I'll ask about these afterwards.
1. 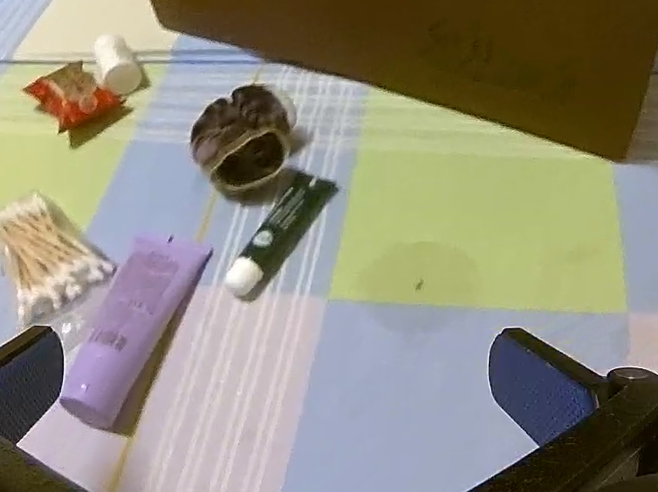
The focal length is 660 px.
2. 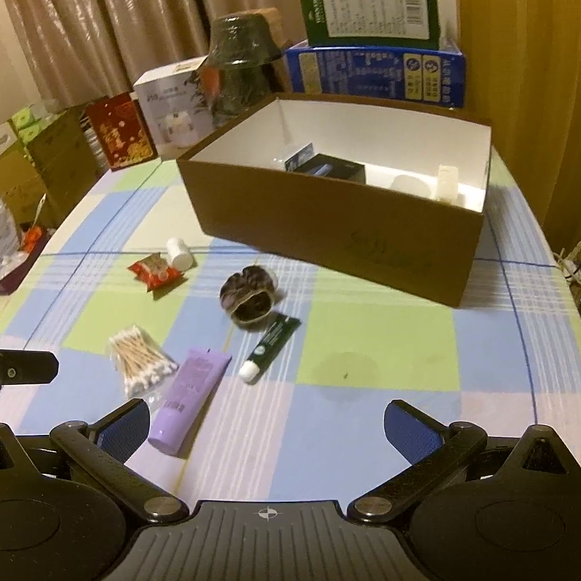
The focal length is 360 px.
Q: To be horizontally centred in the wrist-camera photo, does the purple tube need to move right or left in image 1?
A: Right
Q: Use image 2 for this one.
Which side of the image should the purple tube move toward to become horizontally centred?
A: Right
